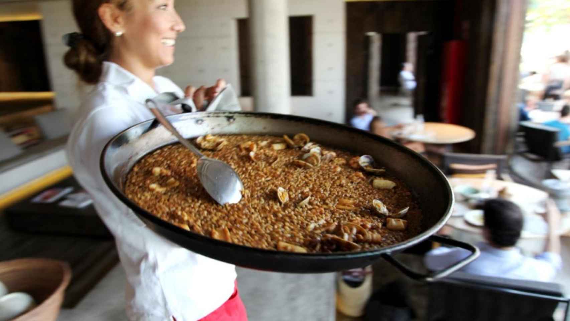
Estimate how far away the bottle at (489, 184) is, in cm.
313.3
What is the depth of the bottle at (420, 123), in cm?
445.3
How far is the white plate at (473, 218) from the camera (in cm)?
266.0
